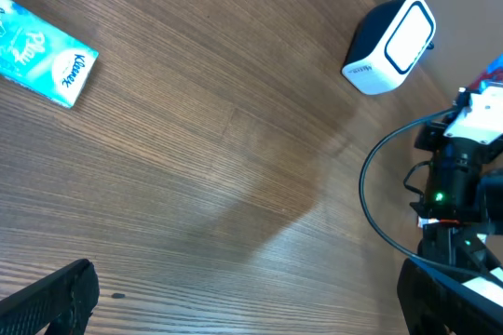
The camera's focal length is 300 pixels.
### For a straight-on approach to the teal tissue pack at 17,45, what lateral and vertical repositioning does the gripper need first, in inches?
Left 6.7 inches, up 2.2 inches.

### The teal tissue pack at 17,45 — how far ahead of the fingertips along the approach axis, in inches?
6.5 inches.

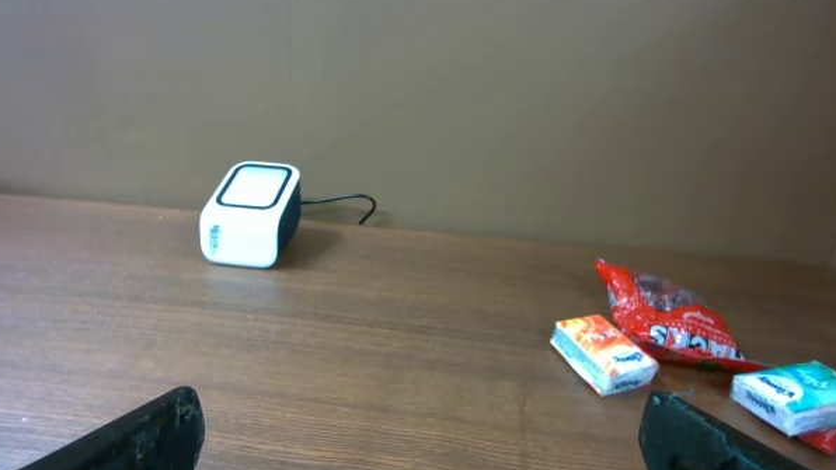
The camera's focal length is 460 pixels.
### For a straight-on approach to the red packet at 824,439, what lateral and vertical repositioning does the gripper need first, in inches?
Right 11.5 inches, down 7.7 inches.

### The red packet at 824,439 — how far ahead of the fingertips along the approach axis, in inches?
6.7 inches.

